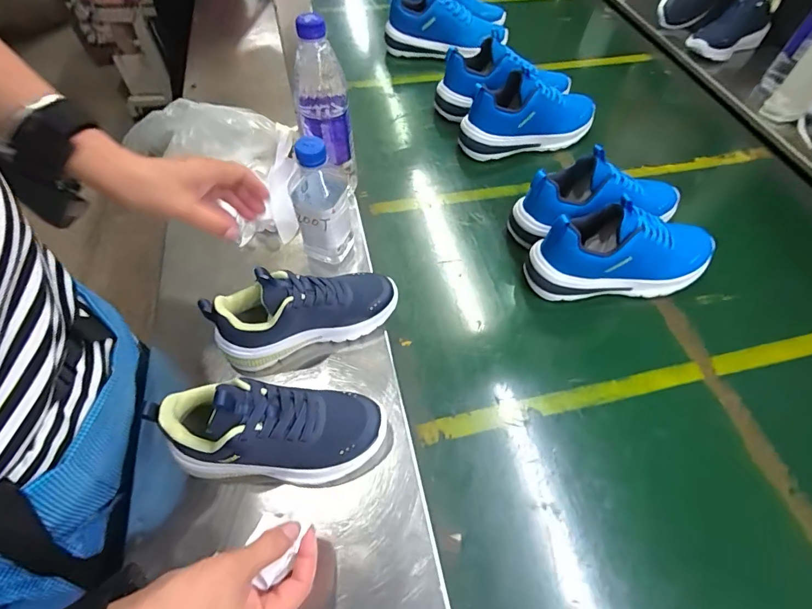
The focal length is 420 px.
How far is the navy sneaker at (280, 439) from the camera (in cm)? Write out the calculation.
Edge pixels: (143, 414), (386, 433)
Physical size across the line of sight ~ 22.0 cm
Apparent size = sqrt((386 - 143)**2 + (433 - 414)**2) = 244 px
Depth = focal length * physical size / apparent size = 420 * 22.0 / 244 = 37.9 cm
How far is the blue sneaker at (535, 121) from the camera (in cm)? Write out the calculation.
Edge pixels: (460, 124), (595, 104)
Physical size across the line of sight ~ 23.4 cm
Apparent size = sqrt((595 - 460)**2 + (124 - 104)**2) = 136 px
Depth = focal length * physical size / apparent size = 420 * 23.4 / 136 = 72.3 cm
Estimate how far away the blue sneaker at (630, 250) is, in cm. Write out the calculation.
Edge pixels: (528, 253), (715, 247)
Physical size across the line of sight ~ 24.3 cm
Apparent size = sqrt((715 - 528)**2 + (253 - 247)**2) = 187 px
Depth = focal length * physical size / apparent size = 420 * 24.3 / 187 = 54.6 cm
